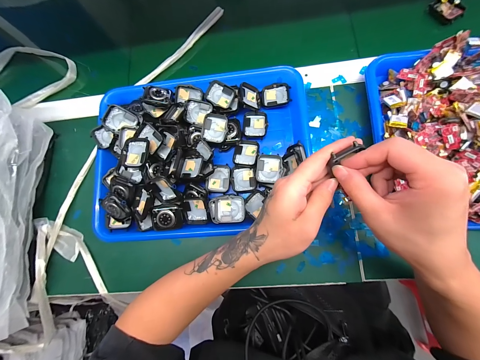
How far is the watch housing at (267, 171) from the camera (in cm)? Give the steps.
Edges: (269, 154), (269, 184)
Actual size ~ 4.4 cm
Size in pixels = 184 - 154 = 30 px
Focal length ~ 200 px
Distance from the camera = focal length * actual size / size in pixels = 200 * 4.4 / 30 = 29.3 cm
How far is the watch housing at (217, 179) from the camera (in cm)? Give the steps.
Edges: (218, 165), (218, 193)
Actual size ~ 4.4 cm
Size in pixels = 193 - 165 = 28 px
Distance from the camera = focal length * actual size / size in pixels = 200 * 4.4 / 28 = 31.4 cm
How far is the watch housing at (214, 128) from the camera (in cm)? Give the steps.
Edges: (214, 113), (214, 143)
Actual size ~ 4.5 cm
Size in pixels = 143 - 113 = 30 px
Distance from the camera = focal length * actual size / size in pixels = 200 * 4.5 / 30 = 30.0 cm
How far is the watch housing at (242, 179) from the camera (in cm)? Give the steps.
Edges: (230, 179), (256, 179)
Actual size ~ 3.9 cm
Size in pixels = 256 - 230 = 26 px
Distance from the camera = focal length * actual size / size in pixels = 200 * 3.9 / 26 = 30.0 cm
